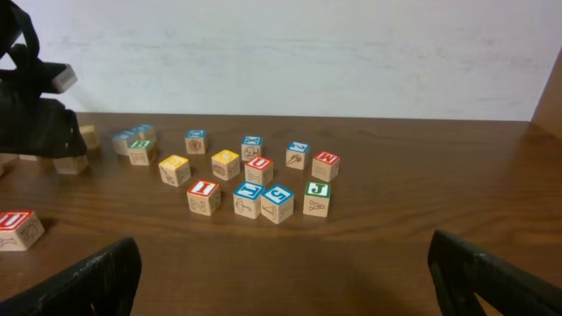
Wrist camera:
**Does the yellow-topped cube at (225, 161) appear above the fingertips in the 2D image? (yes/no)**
yes

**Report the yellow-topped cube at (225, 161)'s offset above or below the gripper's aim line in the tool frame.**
down 10.0 cm

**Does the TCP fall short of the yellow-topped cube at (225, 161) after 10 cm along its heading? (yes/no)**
yes

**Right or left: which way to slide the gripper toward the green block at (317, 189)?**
right

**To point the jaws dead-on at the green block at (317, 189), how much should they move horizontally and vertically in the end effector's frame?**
right 4.6 cm and down 10.9 cm

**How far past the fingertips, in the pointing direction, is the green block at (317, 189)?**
22.8 cm

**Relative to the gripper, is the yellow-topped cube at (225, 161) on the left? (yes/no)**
yes

